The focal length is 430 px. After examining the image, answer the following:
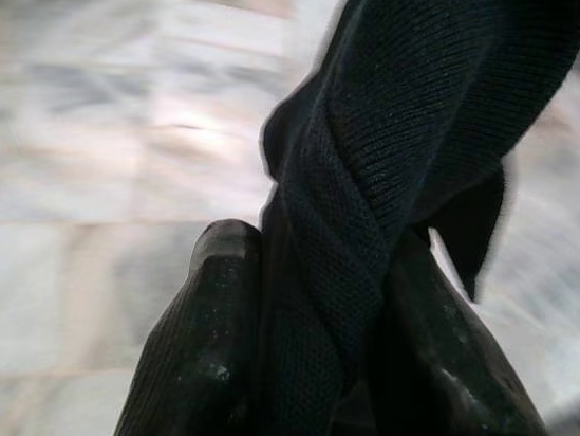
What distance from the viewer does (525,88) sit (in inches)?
2.62

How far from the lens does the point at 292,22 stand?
3.064ft

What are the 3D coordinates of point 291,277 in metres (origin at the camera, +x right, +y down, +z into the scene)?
(0.000, 0.009, 0.064)

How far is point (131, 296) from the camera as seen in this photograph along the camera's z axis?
72.3 cm

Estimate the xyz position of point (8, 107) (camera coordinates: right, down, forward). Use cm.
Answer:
(-53.6, -21.0, 79.5)

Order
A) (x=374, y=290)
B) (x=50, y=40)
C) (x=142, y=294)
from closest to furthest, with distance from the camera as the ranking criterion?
(x=374, y=290) → (x=142, y=294) → (x=50, y=40)

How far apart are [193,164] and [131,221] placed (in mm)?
153

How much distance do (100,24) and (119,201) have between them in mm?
404

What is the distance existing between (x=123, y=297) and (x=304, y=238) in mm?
729

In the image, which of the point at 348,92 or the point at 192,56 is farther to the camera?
the point at 192,56

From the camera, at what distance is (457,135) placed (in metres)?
0.070

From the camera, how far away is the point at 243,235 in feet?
0.252

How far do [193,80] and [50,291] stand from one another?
47.5 centimetres

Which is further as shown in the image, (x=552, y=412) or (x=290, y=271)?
(x=552, y=412)

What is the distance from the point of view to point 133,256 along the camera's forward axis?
74.0cm

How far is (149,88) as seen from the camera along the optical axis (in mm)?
840

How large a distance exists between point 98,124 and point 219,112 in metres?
0.230

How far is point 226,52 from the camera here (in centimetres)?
88.8

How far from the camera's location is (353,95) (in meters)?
0.064

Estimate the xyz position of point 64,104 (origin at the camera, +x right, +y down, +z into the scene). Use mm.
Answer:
(-434, -219, 809)

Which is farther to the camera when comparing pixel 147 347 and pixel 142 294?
pixel 142 294

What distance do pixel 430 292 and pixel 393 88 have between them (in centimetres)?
2.9

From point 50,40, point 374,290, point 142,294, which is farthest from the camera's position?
point 50,40
